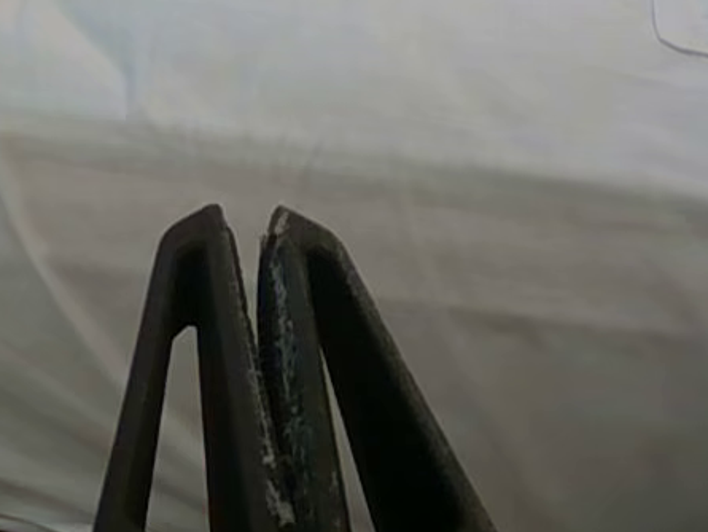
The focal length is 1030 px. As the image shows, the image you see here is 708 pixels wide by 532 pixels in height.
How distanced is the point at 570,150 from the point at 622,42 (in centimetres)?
6.6

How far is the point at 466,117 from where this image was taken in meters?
0.420

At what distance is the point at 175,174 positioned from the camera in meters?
0.413

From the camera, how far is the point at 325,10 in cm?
45.0

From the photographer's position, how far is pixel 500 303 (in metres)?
0.429

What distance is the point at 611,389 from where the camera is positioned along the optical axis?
1.469 ft

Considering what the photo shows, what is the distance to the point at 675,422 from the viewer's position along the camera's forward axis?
455 mm

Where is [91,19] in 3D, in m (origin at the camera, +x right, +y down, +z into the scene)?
(-0.116, -0.108, 0.442)

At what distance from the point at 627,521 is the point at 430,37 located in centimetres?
23.1

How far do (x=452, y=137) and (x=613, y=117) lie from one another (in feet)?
0.210

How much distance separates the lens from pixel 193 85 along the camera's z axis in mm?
420

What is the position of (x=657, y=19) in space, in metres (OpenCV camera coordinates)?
(0.125, -0.104, 0.465)

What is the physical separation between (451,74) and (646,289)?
4.50 inches

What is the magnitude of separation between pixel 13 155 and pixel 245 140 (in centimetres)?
9.7

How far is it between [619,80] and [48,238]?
0.791 ft

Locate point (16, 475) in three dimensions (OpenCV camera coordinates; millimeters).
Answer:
(-168, 104, 492)

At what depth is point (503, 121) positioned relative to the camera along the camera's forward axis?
419mm

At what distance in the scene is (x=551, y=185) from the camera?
0.413m
